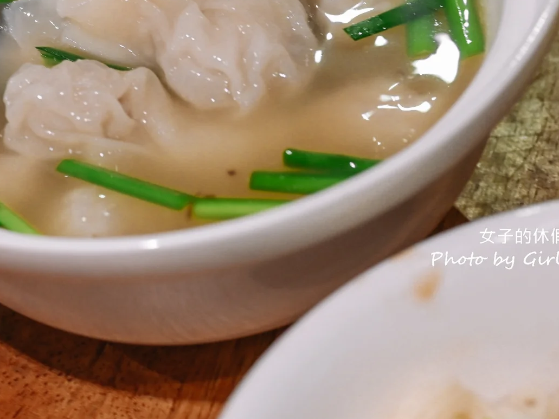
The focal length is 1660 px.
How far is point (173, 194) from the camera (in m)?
0.325
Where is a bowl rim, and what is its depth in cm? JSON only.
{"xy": [236, 231], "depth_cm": 27.7}
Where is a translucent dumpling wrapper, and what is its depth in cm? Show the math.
Position in the image: (173, 19)
Edge pixels: (12, 4), (312, 55)
Size in the image = sqrt((312 - 12)^2 + (55 - 4)^2) = 304 px
Real size: about 6.6 cm
Depth = focal length * real size / size in the image = 1660 * 6.6 / 304 = 36.0 cm
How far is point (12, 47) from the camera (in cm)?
36.2
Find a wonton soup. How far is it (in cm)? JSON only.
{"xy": [191, 53], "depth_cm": 35.2}
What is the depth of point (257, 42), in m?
0.349
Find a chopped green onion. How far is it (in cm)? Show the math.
Position in the image: (125, 185)
Edge pixels: (57, 165), (190, 203)
Size in the image = sqrt((190 - 57)^2 + (203 - 165)^2) = 138 px
Real size: about 2.7 cm
Depth = focal length * real size / size in the image = 1660 * 2.7 / 138 = 32.5 cm
